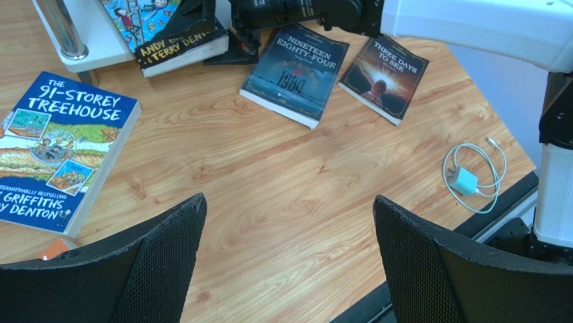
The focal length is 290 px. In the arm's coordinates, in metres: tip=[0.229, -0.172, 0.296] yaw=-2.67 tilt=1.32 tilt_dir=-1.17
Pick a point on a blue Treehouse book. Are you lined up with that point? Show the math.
Blue Treehouse book: pixel (60, 148)
Spot straight below the gripper: (232, 263)
Error right in the image ≈ -0.231 m
Error up in the image ≈ 0.123 m
Image right, in the arm's axes = (cos(yaw), sin(yaw)) = (cos(-2.67), sin(-2.67)) = (-0.891, -0.454)
Image up, in the arm's axes = (-sin(yaw), cos(yaw)) = (0.454, -0.891)
Move = error right × image right + error up × image up = -0.231 × (-0.891, -0.454) + 0.123 × (0.454, -0.891) = (0.262, -0.005) m
Target = tip + move = (0.229, -0.172) + (0.262, -0.005) = (0.491, -0.177) m
Distance to move = √(0.262² + (-0.005)²) = 0.262 m
Lined up (within 0.02 m)? 0.262 ≥ 0.02, so no
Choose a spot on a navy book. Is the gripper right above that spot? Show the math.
Navy book: pixel (296, 74)
Spot straight below the gripper: (232, 263)
Error right in the image ≈ 0.082 m
Error up in the image ≈ 0.326 m
Image right, in the arm's axes = (cos(yaw), sin(yaw)) = (cos(-2.67), sin(-2.67)) = (-0.891, -0.454)
Image up, in the arm's axes = (-sin(yaw), cos(yaw)) = (0.454, -0.891)
Move = error right × image right + error up × image up = 0.082 × (-0.891, -0.454) + 0.326 × (0.454, -0.891) = (0.075, -0.328) m
Target = tip + move = (0.229, -0.172) + (0.075, -0.328) = (0.304, -0.500) m
Distance to move = √(0.075² + (-0.328)²) = 0.336 m
Lined up (within 0.02 m)? 0.336 ≥ 0.02, so no
